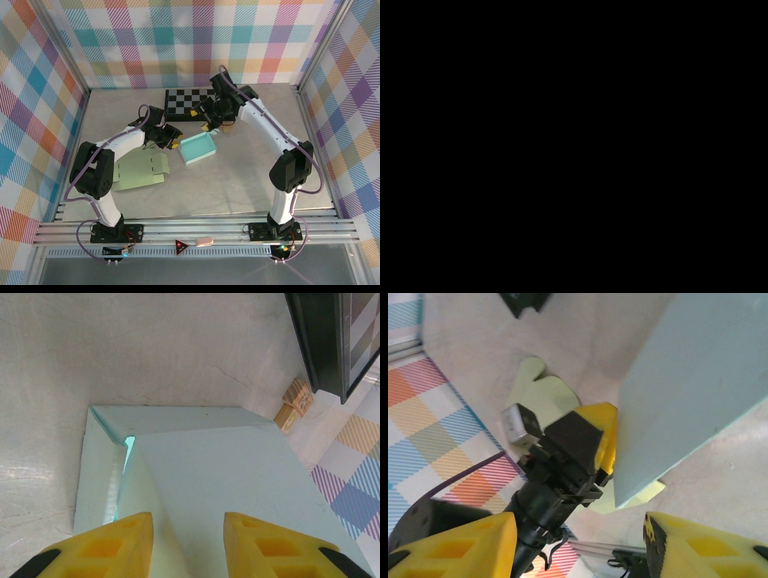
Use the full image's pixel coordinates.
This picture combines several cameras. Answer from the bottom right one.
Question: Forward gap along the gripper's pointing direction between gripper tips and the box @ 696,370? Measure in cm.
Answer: 5.9 cm

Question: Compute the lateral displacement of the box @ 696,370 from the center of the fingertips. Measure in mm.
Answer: right 63 mm

